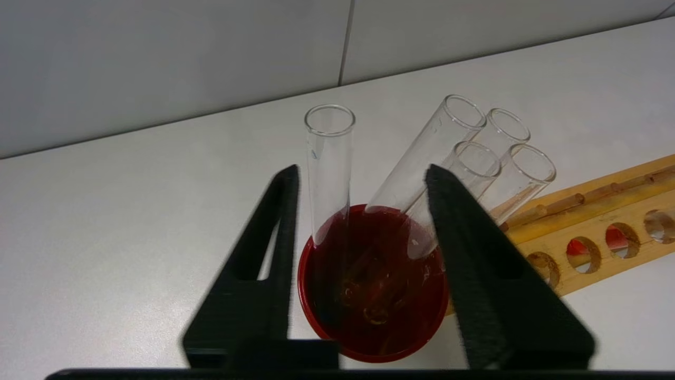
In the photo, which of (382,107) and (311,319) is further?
(382,107)

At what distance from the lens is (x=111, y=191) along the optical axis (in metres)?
0.276

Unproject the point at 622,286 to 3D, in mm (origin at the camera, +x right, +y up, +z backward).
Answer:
(243, -84, -284)

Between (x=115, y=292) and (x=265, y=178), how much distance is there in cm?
14.1

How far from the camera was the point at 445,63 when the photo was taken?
1.147 ft

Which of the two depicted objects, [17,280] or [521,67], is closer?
[17,280]

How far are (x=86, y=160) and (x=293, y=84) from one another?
7.33 inches

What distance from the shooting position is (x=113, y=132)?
0.950ft

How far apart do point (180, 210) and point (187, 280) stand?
0.057m

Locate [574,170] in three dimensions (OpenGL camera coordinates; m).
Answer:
(0.226, 0.016, -0.317)

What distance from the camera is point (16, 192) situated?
10.66 inches

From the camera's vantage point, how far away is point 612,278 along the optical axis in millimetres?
286

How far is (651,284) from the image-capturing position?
0.941 feet

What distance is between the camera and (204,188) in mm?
283

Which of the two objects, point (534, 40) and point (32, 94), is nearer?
point (32, 94)

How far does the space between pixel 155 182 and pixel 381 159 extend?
193 millimetres

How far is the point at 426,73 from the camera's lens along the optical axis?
0.340 metres

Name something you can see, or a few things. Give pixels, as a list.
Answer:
- emptied clear tube [329,169]
